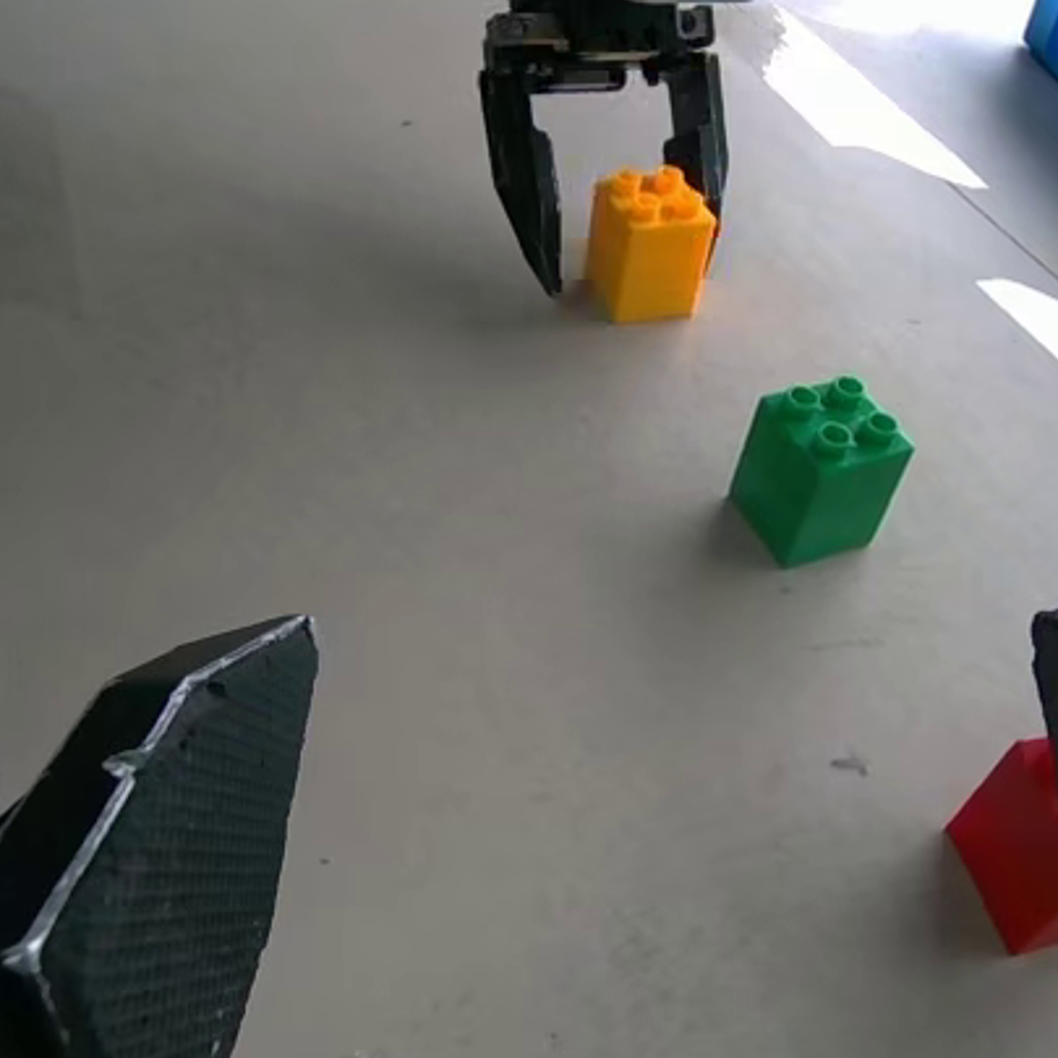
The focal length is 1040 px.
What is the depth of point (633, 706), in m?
0.238
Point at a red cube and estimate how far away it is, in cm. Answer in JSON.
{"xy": [1027, 847], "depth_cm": 20.3}
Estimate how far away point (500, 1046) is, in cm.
18.3
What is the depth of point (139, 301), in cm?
31.6
